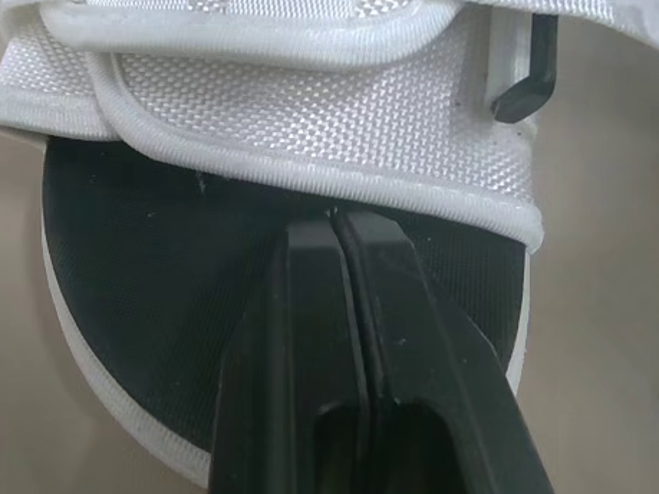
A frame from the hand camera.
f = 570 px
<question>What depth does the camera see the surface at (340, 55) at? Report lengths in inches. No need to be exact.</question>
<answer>3 in</answer>
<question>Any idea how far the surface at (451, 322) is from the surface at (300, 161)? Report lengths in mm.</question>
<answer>47 mm</answer>
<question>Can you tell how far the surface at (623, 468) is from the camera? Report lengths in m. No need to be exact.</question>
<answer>0.09 m</answer>
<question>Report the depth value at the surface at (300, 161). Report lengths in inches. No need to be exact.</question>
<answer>4 in</answer>
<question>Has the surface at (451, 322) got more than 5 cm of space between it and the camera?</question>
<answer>Yep</answer>
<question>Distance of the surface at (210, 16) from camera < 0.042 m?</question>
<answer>Nope</answer>
